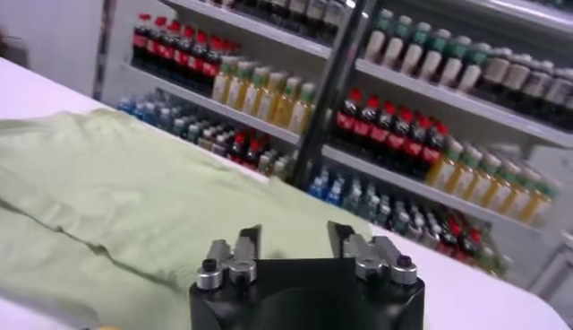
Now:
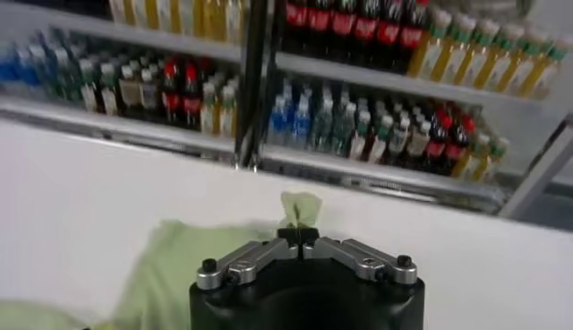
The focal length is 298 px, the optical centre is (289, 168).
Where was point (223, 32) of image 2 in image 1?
[288, 122]
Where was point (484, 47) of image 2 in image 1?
[489, 175]
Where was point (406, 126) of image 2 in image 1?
[419, 225]
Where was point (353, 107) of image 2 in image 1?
[377, 199]
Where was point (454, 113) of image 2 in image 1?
[464, 225]
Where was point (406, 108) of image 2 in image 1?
[422, 211]
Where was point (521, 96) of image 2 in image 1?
[521, 221]
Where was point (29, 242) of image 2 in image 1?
[208, 193]
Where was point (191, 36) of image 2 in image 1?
[262, 119]
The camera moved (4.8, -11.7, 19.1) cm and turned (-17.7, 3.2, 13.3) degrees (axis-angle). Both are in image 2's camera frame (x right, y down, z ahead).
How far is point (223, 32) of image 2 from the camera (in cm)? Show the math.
Match in image 1: (288, 122)
Lens distortion: small
Corrected for the turn = (288, 122) rotated by (17.7, -3.2, -13.3) degrees = (247, 24)
Parallax in x = 247 − 223 = 24 px
Pixels from centre = 247 − 289 = -42 px
Depth = (focal length × move right − pixels from centre × move ahead) / parallax = (298 × 4.8 − (-42) × 19.1) / 24 = (1430.4 − (-802.2)) / 24 = 2232.6 / 24 = 93.0 cm
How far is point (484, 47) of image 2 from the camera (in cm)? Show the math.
Match in image 1: (489, 175)
Lens distortion: small
Corrected for the turn = (489, 175) rotated by (17.7, -3.2, -13.3) degrees = (463, 36)
Parallax in x = 463 − 484 = -21 px
Pixels from centre = 463 − 289 = 174 px
Depth = (focal length × move right − pixels from centre × move ahead) / parallax = (298 × 4.8 − 174 × 19.1) / (-21) = (1430.4 − 3323.4) / (-21) = -1893 / (-21) = 90.1 cm
